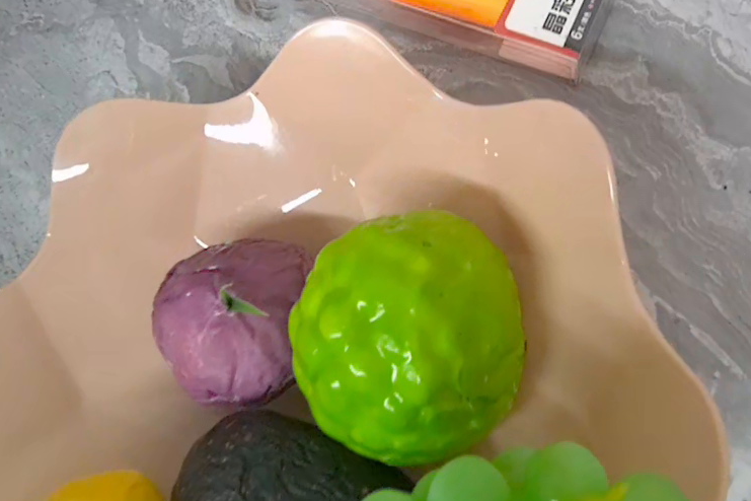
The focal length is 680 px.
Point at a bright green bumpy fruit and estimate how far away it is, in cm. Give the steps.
Position in the image: (403, 323)
Opposite edges: (294, 354), (521, 323)
Span in the image = √((521 − 294)² + (354 − 323)²) = 229 px
True span ≈ 6.8 cm
Distance from the camera = focal length × true span / span in the image = 680 × 6.8 / 229 = 20.2 cm
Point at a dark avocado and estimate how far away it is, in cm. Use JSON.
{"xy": [269, 492], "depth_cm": 19.9}
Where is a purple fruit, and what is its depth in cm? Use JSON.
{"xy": [228, 293], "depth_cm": 21.6}
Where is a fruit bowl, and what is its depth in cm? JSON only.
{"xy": [31, 395], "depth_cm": 24.0}
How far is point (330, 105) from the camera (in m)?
0.255
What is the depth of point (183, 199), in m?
0.264
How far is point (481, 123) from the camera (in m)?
0.238
